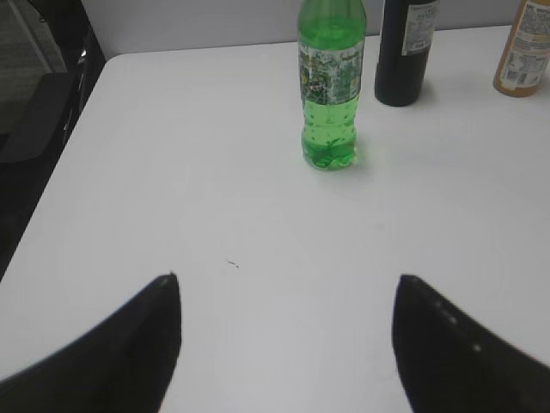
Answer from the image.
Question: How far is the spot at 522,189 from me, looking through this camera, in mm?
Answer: 448

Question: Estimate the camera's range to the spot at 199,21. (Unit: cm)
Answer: 64.8

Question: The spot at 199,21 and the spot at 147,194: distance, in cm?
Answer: 31.9

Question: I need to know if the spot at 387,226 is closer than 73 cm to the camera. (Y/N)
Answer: Y.

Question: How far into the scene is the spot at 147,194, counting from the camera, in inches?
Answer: 18.6

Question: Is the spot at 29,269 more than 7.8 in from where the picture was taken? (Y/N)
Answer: Y.

